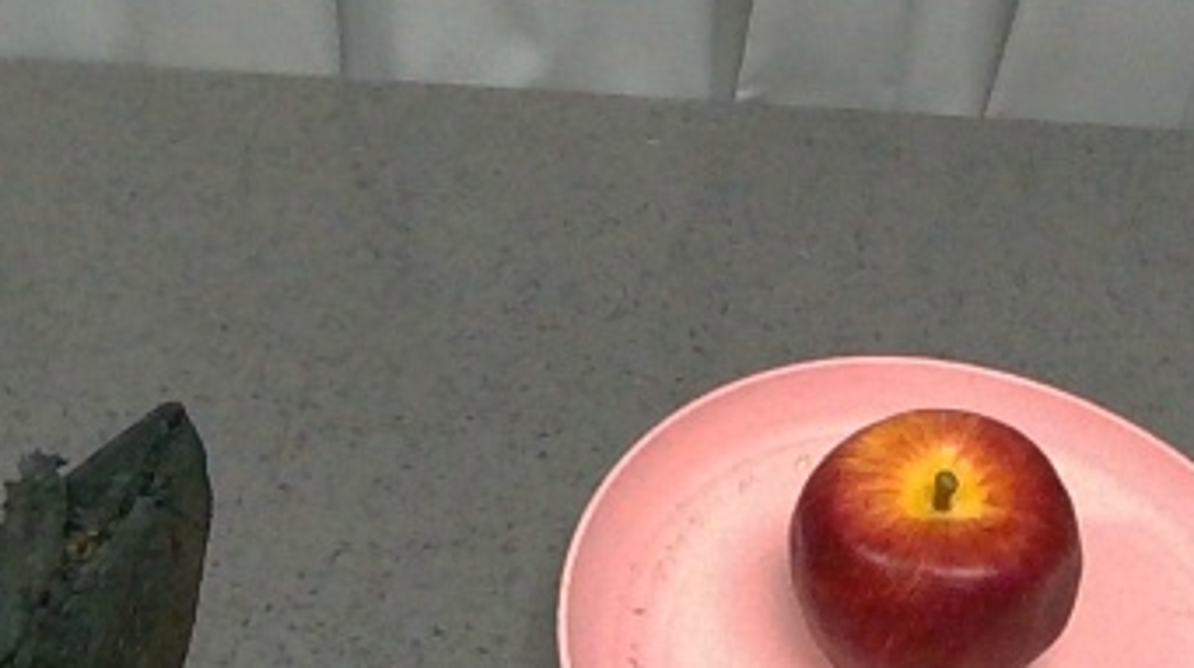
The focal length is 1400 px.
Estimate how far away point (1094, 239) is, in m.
0.628
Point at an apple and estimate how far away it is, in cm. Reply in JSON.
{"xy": [933, 526], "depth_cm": 37.4}
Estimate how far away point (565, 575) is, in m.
0.407
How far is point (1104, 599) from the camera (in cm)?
43.9
